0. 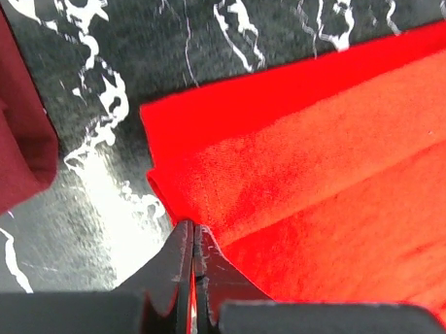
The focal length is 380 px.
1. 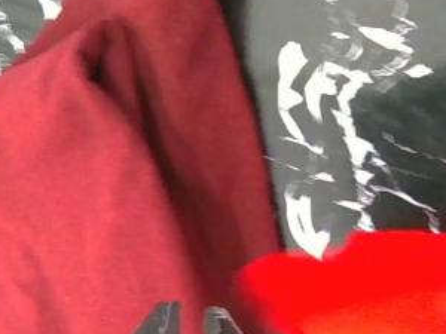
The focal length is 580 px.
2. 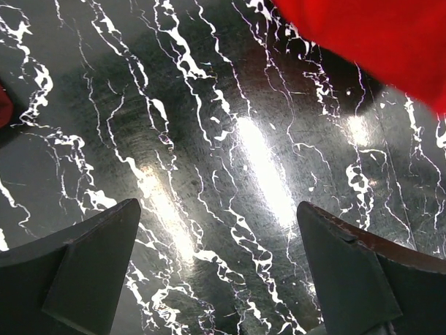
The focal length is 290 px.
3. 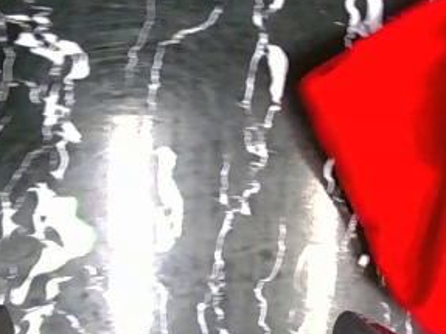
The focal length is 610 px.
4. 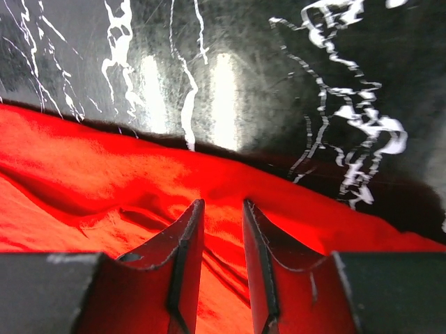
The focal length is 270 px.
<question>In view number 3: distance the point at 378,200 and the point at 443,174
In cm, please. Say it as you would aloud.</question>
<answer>three centimetres</answer>
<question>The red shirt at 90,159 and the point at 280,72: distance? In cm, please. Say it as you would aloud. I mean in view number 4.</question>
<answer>fourteen centimetres</answer>
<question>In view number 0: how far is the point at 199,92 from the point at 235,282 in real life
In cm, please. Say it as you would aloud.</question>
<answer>seventeen centimetres</answer>
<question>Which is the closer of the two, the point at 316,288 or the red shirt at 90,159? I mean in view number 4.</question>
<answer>the point at 316,288</answer>
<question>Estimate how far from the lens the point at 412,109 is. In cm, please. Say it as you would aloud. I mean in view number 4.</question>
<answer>eleven centimetres</answer>
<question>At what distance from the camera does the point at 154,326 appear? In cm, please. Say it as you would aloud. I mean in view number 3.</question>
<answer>thirty-one centimetres</answer>
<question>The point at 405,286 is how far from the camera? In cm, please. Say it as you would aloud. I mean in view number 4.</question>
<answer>three centimetres</answer>
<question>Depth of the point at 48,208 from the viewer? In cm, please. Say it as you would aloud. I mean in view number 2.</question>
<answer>thirty-three centimetres</answer>
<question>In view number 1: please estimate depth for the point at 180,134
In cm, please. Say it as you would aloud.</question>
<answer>twenty-one centimetres</answer>
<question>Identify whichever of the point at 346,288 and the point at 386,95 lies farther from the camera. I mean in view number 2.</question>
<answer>the point at 386,95</answer>
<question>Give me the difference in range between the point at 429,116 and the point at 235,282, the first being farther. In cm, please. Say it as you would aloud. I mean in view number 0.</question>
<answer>seventeen centimetres</answer>
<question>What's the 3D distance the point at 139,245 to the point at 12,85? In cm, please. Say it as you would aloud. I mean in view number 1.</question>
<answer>eight centimetres</answer>
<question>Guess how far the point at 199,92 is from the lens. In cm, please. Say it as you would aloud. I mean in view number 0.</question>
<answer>twenty-four centimetres</answer>
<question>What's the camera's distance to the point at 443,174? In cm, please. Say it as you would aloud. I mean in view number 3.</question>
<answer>thirty-one centimetres</answer>
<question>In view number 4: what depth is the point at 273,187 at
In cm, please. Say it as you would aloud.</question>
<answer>fourteen centimetres</answer>
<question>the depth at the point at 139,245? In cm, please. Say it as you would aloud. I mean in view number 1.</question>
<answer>twenty-one centimetres</answer>
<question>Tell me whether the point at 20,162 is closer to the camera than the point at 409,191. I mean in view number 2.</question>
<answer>yes</answer>
